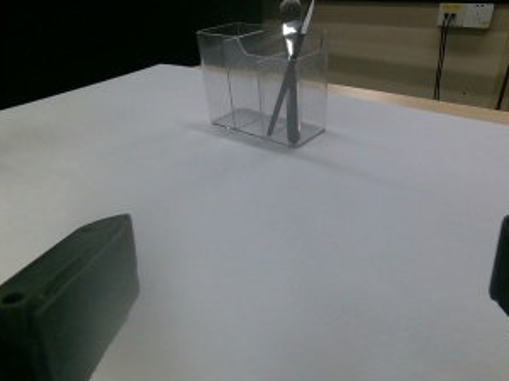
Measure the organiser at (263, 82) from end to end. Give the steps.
Real size ≈ 11.8 cm
Endpoints: (262, 26), (262, 136)
Apparent size = 136 − 26 = 110 px
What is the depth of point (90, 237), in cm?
7.6
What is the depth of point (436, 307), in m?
0.20
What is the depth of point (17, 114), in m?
0.50
